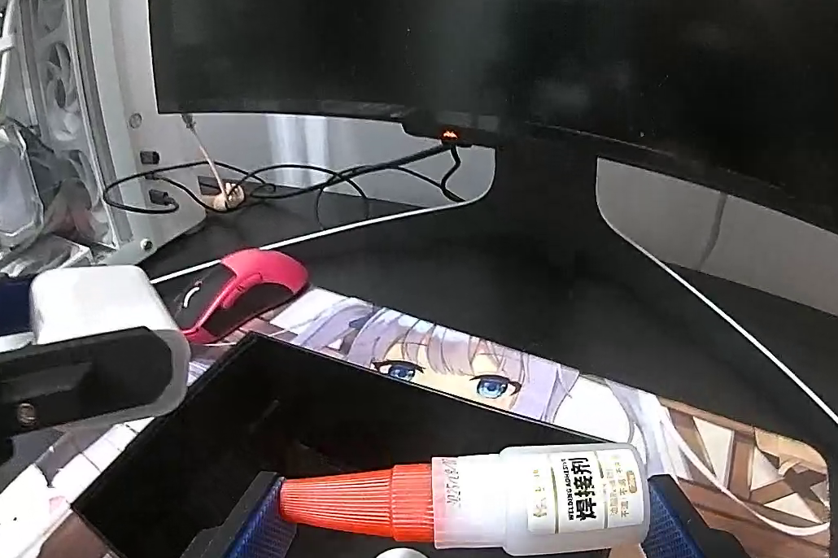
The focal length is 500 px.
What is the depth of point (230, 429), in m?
0.213
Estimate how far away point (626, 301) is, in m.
0.365
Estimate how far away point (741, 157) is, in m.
0.193
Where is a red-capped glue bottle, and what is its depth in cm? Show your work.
Pixel: (522, 499)
Opposite edges: (461, 457), (466, 547)
Size in the image = sqrt((466 - 461)^2 + (547 - 457)^2) = 90 px
Physical size: about 2.0 cm
Distance = focal length * physical size / size in the image = 500 * 2.0 / 90 = 11.1 cm
